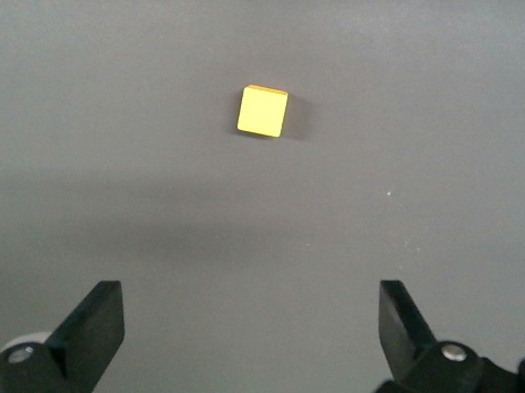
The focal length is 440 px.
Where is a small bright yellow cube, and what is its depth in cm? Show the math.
Location: (264, 103)
Endpoints: (258, 134), (266, 88)
Size in the image = √((266 - 258)² + (134 - 88)²) = 47 px
Actual size ≈ 5.3 cm
Distance from the camera = focal length · actual size / size in the image = 440 · 5.3 / 47 = 49.6 cm
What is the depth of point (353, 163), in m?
0.557
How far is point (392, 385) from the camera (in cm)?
8.5
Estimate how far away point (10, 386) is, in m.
0.094
